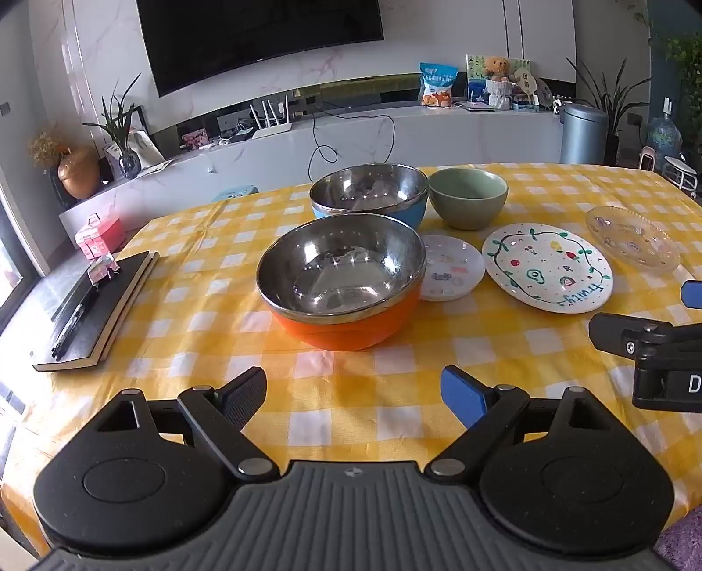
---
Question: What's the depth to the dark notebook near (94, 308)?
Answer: 32.8 centimeters

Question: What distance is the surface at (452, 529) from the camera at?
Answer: 4.1 centimeters

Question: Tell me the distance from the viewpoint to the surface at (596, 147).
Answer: 115.0 centimeters

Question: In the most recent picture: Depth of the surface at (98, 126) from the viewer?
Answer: 137.8 centimeters

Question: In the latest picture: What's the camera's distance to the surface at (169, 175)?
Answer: 147.6 centimeters

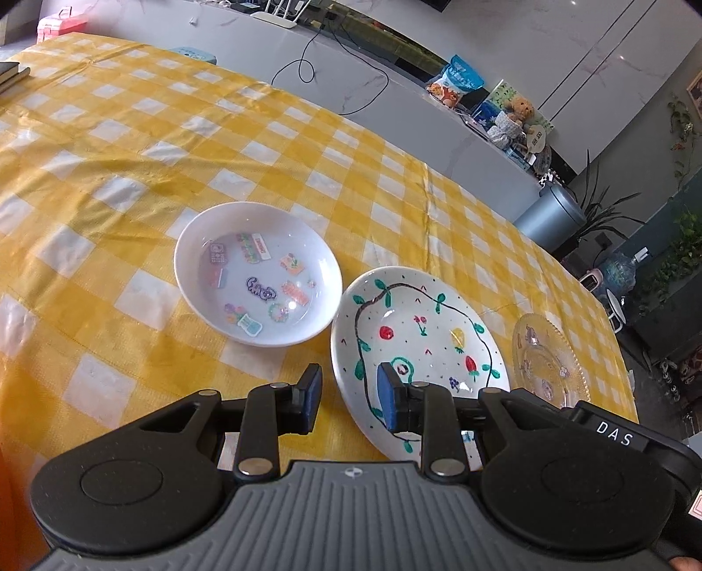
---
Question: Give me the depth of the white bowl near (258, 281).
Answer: 18.2 centimeters

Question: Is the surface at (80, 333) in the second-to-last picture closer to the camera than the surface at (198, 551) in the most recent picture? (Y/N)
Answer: N

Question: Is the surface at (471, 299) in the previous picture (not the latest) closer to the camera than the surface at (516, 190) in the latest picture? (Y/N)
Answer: Y

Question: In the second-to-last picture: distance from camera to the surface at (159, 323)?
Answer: 32.3 centimeters

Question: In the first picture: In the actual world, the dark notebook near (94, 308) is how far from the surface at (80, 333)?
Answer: 4.6 centimeters

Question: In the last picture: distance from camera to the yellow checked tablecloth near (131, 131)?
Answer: 19.7 centimeters

